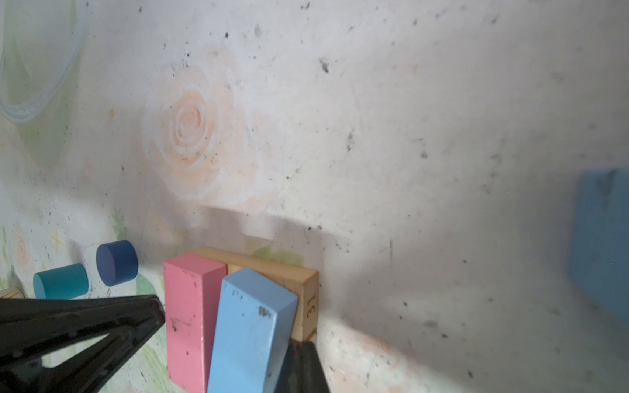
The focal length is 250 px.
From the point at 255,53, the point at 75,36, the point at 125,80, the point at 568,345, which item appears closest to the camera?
the point at 568,345

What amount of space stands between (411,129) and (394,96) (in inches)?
0.51

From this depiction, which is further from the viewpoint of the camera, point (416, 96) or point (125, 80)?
point (125, 80)

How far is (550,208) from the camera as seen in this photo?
7.5cm

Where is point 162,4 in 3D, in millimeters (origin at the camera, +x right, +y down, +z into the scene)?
(-88, -103, 146)

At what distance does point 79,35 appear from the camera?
0.634 ft

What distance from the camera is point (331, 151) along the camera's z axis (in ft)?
0.342

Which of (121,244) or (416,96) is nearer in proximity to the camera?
(416,96)

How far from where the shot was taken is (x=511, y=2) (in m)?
0.078

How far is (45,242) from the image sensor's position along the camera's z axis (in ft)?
0.873

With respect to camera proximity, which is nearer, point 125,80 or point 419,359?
point 419,359

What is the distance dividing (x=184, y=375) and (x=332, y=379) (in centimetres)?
7.2

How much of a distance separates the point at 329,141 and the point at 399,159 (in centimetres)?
2.8

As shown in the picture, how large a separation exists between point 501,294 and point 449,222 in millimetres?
26

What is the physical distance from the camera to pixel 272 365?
0.091m

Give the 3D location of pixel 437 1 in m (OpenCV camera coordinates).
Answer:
(0.039, -0.058, 0.086)

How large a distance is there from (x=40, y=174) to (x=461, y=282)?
1.281 feet

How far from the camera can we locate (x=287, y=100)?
112 millimetres

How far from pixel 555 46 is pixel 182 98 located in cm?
15.9

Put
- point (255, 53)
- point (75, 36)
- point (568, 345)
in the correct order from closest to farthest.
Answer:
point (568, 345), point (255, 53), point (75, 36)

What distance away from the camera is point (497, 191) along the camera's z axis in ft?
0.265

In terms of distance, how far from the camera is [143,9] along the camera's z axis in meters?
0.155

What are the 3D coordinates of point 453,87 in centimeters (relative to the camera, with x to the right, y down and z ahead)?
(4.4, -3.2, 8.5)
